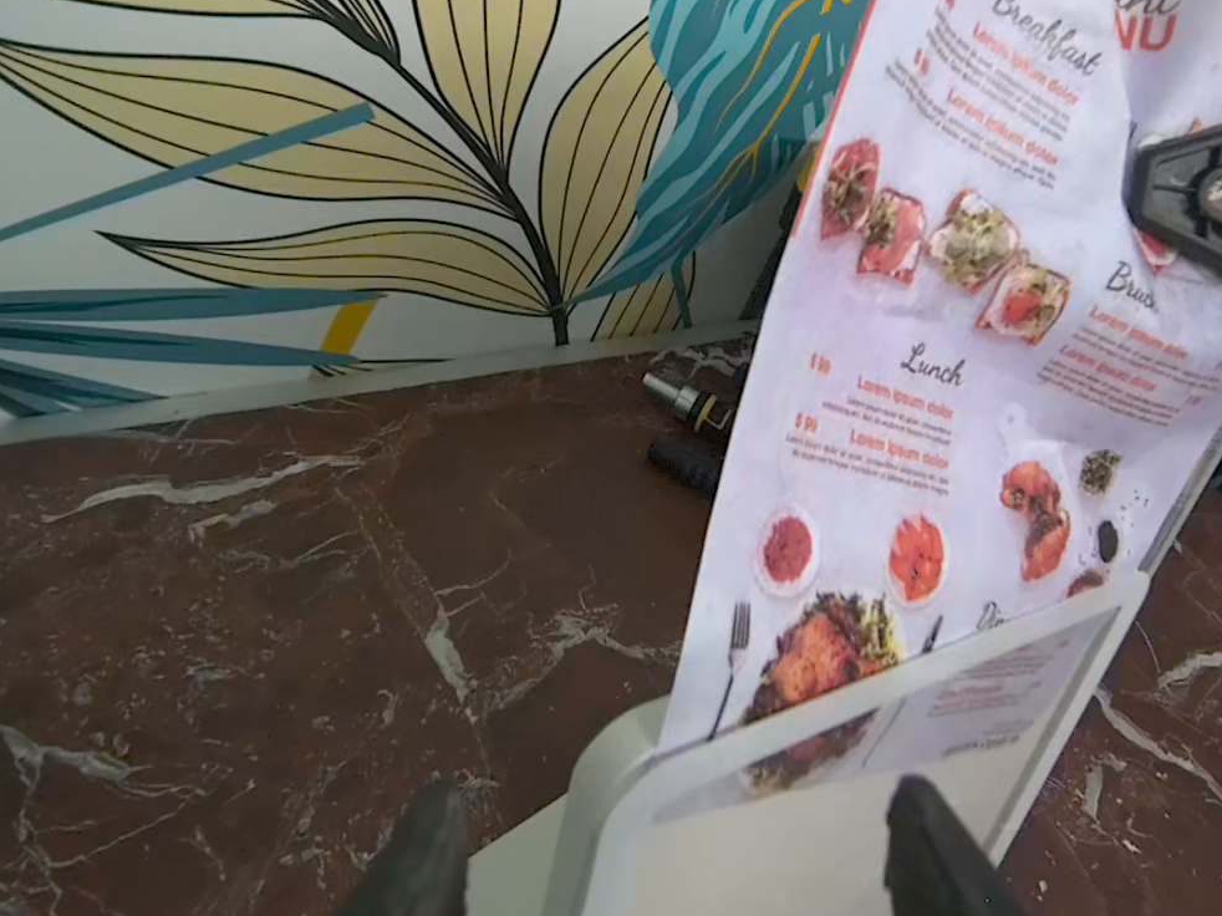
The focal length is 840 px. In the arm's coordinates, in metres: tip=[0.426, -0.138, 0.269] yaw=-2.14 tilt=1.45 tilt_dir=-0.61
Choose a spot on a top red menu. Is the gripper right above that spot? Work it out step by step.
Top red menu: pixel (1003, 373)
Where the gripper would land: below the picture
Gap right in the picture ~ 0.071 m
Gap up in the picture ~ 0.095 m
Picture right, in the arm's axes = (cos(yaw), sin(yaw)) = (cos(-2.14), sin(-2.14)) = (-0.539, -0.842)
Picture up, in the arm's axes = (-sin(yaw), cos(yaw)) = (0.842, -0.539)
Move = gap right * picture right + gap up * picture up = 0.071 * (-0.539, -0.842) + 0.095 * (0.842, -0.539) = (0.042, -0.111) m
Target = tip + move = (0.426, -0.138) + (0.042, -0.111) = (0.468, -0.249) m
Distance to move = sqrt(0.042**2 + (-0.111)**2) = 0.119 m
Lined up (within 0.02 m)? 0.119 >= 0.02, so no
